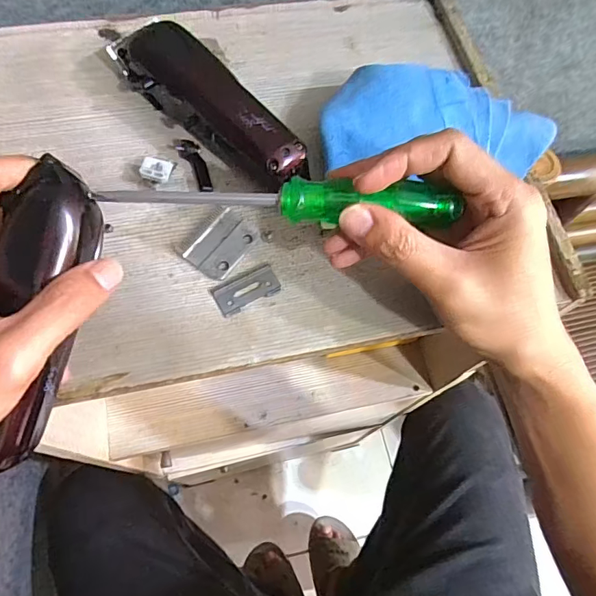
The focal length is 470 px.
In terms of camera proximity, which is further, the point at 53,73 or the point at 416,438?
the point at 416,438

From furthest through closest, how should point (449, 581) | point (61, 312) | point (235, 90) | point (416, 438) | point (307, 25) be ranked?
1. point (416, 438)
2. point (449, 581)
3. point (307, 25)
4. point (235, 90)
5. point (61, 312)

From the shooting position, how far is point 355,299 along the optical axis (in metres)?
0.303

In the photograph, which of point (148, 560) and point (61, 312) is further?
point (148, 560)

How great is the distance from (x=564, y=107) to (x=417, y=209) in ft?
1.812

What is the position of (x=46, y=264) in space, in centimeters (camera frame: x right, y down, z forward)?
(-12.6, -1.7, 23.8)

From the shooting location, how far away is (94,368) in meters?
0.276

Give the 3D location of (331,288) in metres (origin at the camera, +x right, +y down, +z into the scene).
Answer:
(0.021, -0.006, 0.306)

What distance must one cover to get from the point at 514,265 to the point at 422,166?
0.066 metres

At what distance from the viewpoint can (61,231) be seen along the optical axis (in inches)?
9.44

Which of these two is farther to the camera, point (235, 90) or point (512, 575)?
point (512, 575)

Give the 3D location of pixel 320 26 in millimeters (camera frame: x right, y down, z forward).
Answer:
(19, -226, 395)

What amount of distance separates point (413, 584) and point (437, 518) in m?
0.077

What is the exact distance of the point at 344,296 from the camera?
0.304 m

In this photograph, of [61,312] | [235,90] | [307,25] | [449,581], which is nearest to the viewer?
[61,312]

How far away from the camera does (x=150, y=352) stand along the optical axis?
284 millimetres

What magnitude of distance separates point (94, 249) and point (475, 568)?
1.730ft

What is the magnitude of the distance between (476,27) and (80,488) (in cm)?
70.4

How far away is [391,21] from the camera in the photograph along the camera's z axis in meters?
0.400

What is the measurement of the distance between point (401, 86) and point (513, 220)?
136 millimetres

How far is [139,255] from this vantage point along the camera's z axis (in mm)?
307

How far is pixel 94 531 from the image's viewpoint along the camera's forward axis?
57.3cm

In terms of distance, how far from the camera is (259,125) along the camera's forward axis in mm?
302
